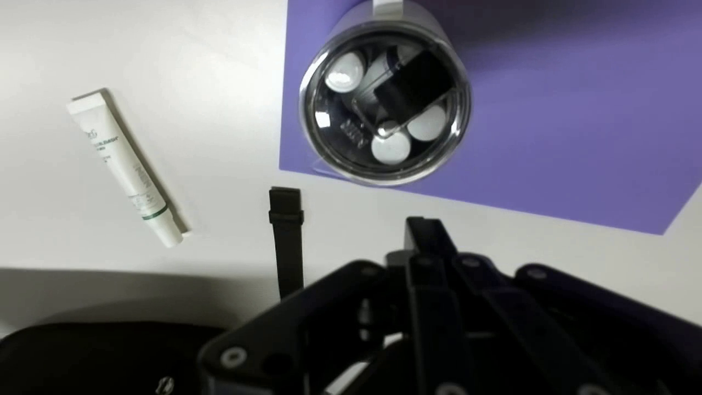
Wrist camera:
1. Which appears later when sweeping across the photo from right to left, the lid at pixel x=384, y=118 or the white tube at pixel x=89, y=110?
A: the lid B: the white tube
B: the white tube
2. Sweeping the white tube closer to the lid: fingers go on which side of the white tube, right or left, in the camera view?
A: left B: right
A: left
